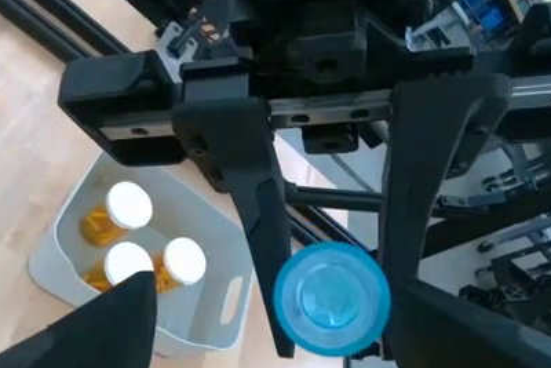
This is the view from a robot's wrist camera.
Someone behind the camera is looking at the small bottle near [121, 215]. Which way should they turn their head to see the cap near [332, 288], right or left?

right

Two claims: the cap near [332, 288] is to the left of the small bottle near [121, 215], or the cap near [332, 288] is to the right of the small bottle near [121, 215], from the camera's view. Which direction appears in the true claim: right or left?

right

